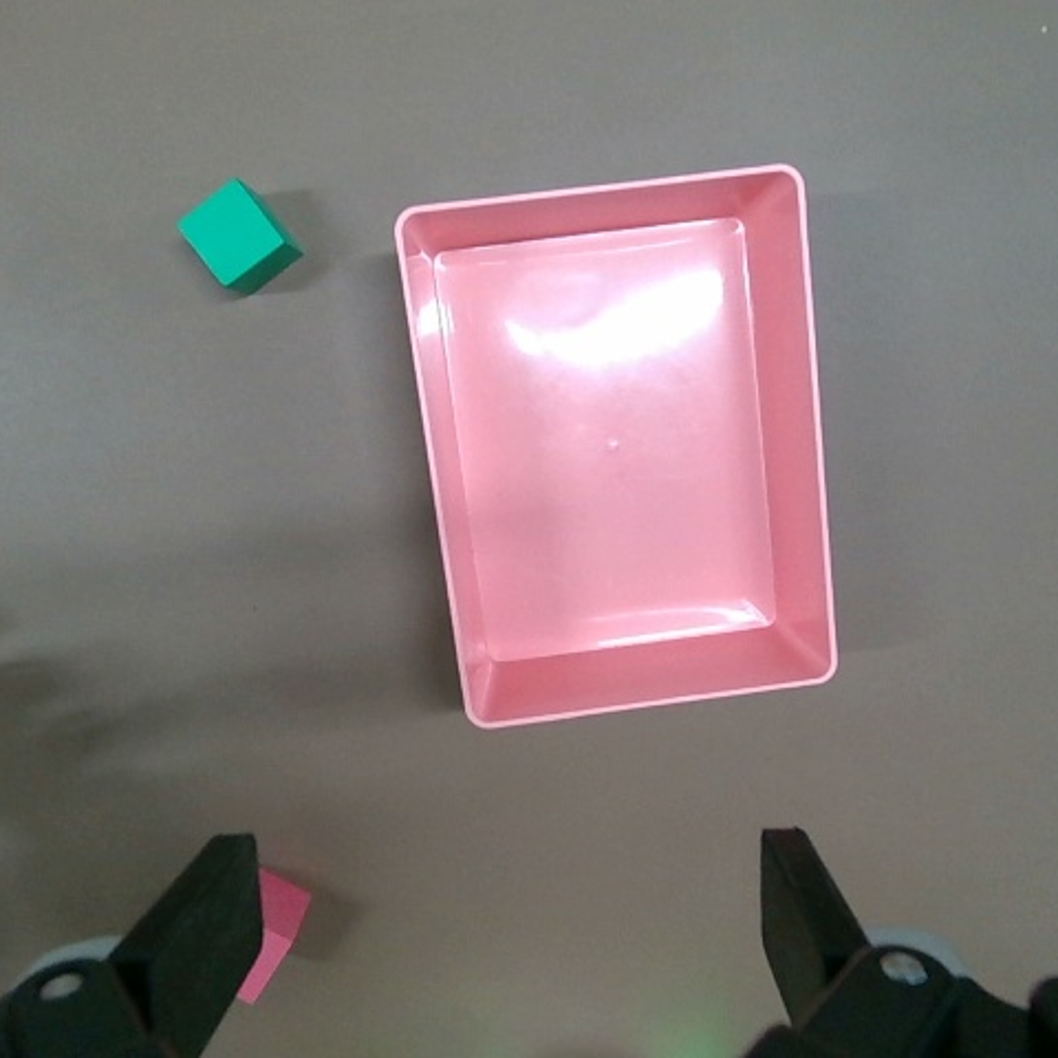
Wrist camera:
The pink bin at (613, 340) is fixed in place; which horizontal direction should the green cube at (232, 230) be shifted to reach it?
right

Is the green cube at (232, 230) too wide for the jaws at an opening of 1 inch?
yes

